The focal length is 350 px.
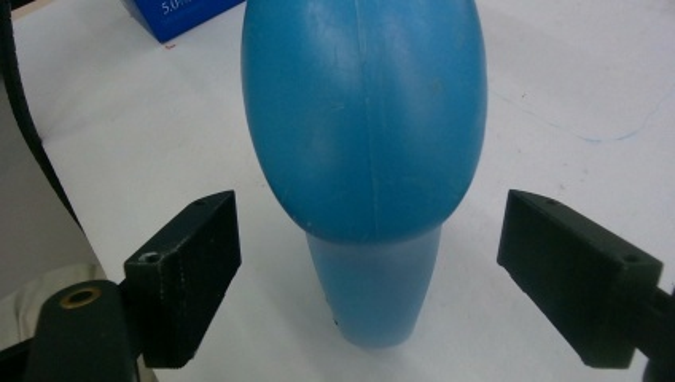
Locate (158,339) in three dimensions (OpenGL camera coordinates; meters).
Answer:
(-0.035, -0.030, -0.068)

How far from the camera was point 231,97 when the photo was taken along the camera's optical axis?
304mm

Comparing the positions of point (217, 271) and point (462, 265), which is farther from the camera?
point (462, 265)

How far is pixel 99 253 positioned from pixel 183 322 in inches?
8.31

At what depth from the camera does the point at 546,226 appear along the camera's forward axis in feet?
0.271

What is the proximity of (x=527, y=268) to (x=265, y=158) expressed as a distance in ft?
0.238

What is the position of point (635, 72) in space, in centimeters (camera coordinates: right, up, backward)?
(23.3, 9.2, -26.7)

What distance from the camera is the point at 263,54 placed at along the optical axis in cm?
6.4

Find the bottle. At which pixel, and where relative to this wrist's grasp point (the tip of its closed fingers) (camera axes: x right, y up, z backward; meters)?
[363,120], offset (-0.004, 0.018, 0.054)

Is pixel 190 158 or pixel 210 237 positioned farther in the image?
pixel 190 158

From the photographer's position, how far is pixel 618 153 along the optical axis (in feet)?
0.752

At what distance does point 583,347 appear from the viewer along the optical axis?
0.239 feet

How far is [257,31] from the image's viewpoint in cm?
6.5

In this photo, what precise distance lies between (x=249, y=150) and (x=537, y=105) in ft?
0.727

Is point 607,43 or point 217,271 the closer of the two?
point 217,271

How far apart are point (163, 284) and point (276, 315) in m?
0.143

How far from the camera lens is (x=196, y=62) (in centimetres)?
33.8

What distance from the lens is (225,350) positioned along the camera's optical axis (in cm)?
19.0
